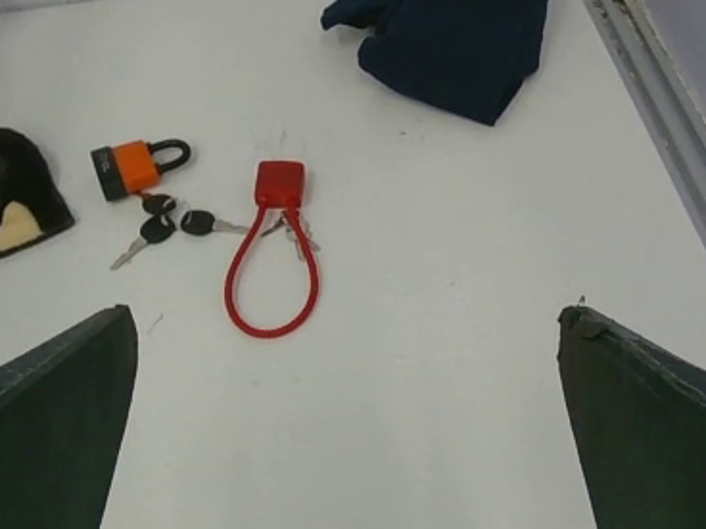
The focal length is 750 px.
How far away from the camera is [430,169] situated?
0.55m

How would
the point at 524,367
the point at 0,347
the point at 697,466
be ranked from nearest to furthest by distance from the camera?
the point at 697,466, the point at 524,367, the point at 0,347

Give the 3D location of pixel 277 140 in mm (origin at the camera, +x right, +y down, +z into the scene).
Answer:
(-59, -97, 584)

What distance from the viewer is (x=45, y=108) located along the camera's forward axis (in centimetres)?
63.1

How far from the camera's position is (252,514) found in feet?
1.35

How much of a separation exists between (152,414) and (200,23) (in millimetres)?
389

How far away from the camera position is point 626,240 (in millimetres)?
500

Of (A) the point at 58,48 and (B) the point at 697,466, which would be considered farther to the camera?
(A) the point at 58,48

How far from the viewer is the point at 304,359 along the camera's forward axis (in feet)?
1.53

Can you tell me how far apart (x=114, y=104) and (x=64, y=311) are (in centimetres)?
20.7

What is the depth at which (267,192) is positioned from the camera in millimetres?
529

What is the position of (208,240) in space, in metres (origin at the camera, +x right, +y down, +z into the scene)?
(-0.102, -0.017, 0.530)

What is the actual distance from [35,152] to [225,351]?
0.788ft

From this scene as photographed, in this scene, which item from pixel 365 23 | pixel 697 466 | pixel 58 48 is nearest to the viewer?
pixel 697 466

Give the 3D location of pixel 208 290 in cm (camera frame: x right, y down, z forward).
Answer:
(-9.7, 1.7, 50.4)

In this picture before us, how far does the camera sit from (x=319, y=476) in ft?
1.39

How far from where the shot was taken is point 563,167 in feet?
1.78

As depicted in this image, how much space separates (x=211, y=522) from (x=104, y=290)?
0.600 ft

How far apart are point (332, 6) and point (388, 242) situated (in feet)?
0.77

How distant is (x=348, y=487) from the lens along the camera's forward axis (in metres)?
0.42

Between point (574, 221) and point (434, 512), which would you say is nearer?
point (434, 512)

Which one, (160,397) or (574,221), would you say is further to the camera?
(574,221)

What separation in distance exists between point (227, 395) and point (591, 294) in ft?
0.78
